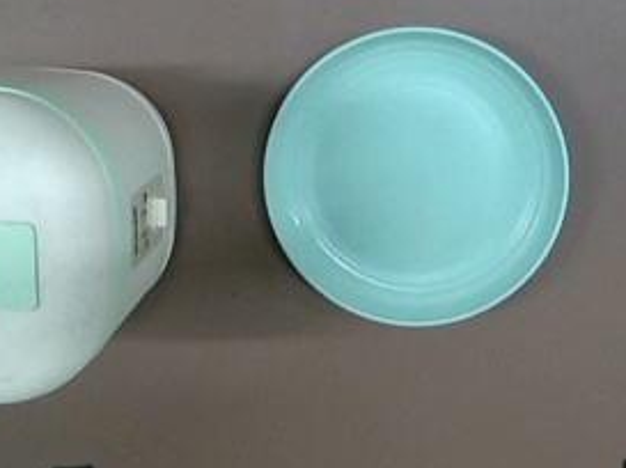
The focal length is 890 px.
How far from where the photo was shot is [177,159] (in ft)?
2.022

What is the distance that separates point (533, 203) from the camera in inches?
22.83

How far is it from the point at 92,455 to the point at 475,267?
0.313 meters

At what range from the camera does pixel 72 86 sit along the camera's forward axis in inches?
20.36

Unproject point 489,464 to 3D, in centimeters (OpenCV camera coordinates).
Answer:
(12.8, 16.6, 64.5)

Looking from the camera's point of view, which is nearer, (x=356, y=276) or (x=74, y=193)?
(x=74, y=193)

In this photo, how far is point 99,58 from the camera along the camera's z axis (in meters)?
0.606

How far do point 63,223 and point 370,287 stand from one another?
232 millimetres

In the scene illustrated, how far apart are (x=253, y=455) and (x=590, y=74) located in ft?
1.186

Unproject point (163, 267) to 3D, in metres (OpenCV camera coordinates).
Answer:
(-0.095, 0.020, 0.594)

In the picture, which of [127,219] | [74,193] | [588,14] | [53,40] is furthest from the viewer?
[53,40]

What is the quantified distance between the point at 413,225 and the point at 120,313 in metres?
0.204

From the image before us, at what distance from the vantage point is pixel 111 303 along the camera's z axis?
1.576ft

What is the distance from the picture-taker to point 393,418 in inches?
25.40

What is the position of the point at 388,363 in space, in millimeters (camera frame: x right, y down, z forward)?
(55, 91, 635)

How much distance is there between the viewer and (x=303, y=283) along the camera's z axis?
0.628 m

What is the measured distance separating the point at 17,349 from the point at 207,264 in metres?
0.190

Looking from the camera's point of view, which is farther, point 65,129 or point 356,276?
point 356,276

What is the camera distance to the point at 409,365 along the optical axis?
63.4 cm

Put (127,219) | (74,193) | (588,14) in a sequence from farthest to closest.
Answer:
(588,14)
(127,219)
(74,193)

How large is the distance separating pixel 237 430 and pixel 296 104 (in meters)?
0.244

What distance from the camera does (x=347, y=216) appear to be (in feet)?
1.979
